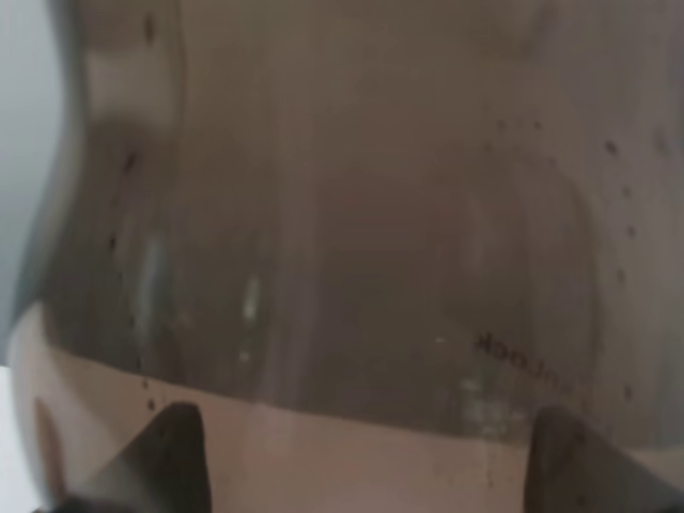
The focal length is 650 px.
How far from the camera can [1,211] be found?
443 millimetres
